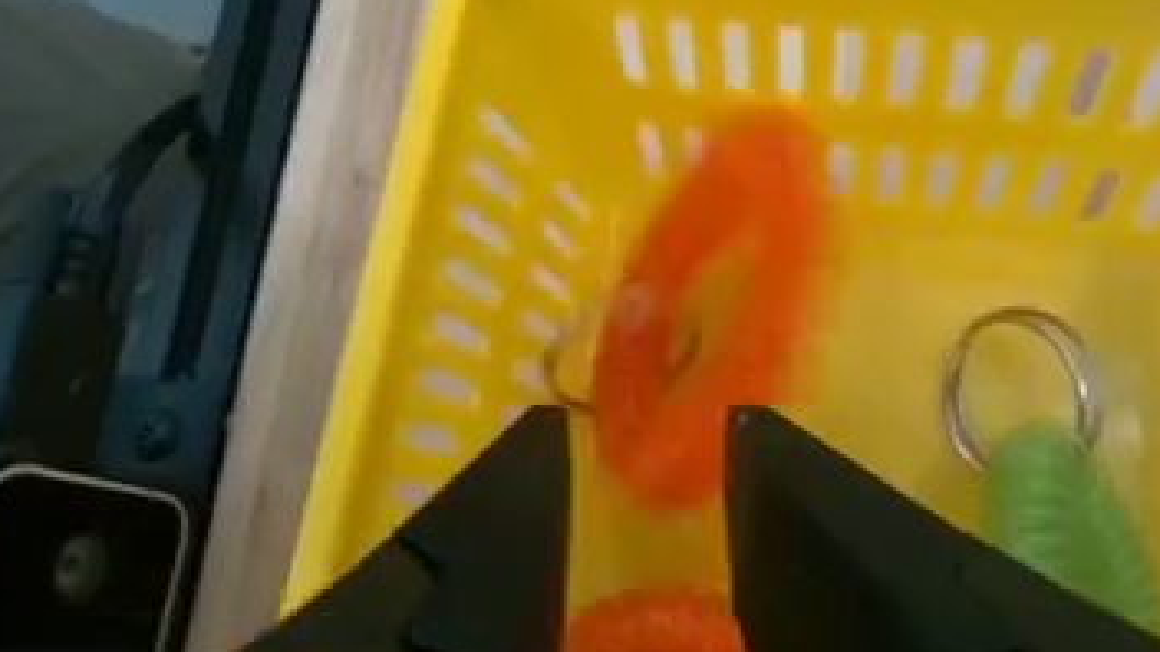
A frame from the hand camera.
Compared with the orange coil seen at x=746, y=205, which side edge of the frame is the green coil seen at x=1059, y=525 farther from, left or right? Left.
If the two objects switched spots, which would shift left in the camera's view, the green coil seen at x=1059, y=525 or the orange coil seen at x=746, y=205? The green coil.
